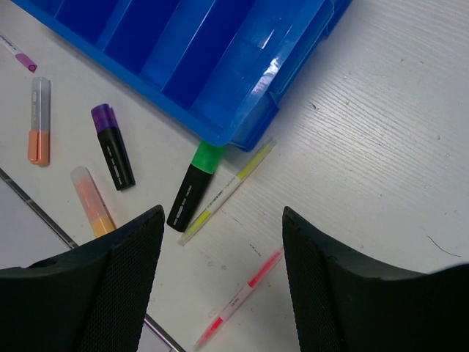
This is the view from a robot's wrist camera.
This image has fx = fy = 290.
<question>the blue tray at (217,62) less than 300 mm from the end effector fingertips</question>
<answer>Yes</answer>
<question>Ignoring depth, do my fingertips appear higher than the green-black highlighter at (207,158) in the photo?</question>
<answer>No</answer>
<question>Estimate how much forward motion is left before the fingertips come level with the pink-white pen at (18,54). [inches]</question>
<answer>Approx. 12.4 in</answer>
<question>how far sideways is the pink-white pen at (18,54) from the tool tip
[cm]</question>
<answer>30.6 cm left</answer>
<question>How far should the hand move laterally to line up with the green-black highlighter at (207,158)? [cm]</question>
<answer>2.2 cm left</answer>
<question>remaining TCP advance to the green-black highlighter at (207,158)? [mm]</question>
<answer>Approx. 124 mm</answer>
